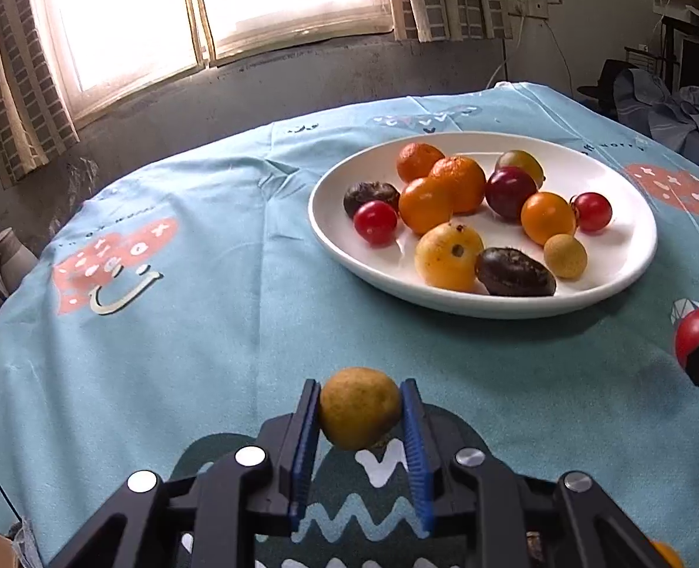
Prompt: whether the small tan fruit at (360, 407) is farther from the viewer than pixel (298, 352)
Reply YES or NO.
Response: NO

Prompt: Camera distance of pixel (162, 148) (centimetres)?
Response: 95.4

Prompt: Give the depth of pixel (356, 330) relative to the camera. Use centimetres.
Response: 19.5

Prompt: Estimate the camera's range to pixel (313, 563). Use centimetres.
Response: 10.6

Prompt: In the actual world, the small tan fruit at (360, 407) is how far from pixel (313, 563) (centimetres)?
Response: 6.9

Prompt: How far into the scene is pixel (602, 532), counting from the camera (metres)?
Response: 0.047

